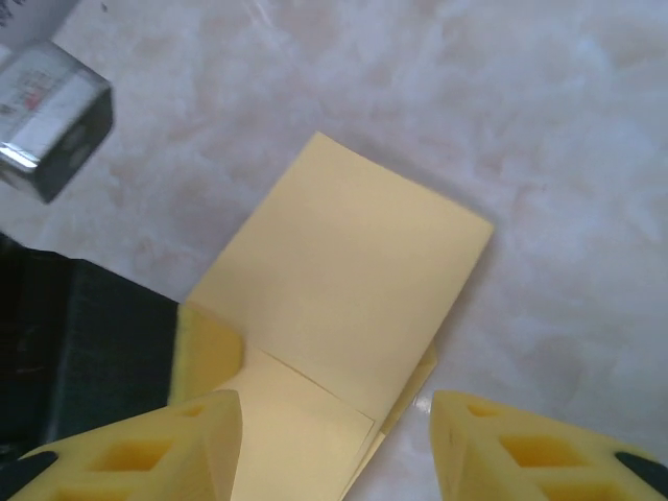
spatial distance the spot at pixel <93, 278> to the spot at pixel <652, 339> (metres) = 0.19
direct distance the spot at pixel <137, 229>–the spot at pixel <412, 81> (metres) = 0.21
camera range to the spot at pixel <93, 278> (metres) = 0.12
the spot at pixel <539, 338> → the spot at pixel <637, 389> length (metres) = 0.04
the spot at pixel <637, 389> distance to camera (metres) = 0.15
